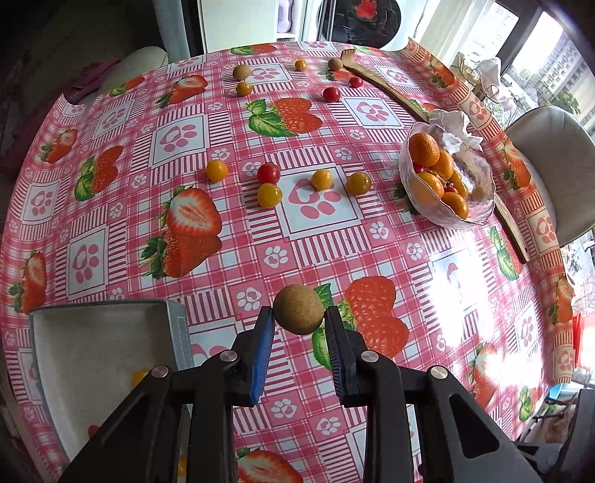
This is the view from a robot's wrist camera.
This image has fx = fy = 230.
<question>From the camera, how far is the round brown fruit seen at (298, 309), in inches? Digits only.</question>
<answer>4.3</answer>
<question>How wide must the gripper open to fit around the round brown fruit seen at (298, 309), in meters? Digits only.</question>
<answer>0.027</answer>
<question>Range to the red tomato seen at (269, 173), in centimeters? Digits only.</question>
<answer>19.5</answer>
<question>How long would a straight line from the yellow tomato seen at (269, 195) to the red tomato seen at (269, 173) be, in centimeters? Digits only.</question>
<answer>2.3</answer>
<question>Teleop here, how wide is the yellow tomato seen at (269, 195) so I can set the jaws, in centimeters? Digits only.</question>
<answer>2.1</answer>
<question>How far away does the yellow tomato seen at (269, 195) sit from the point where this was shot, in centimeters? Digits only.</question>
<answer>18.8</answer>
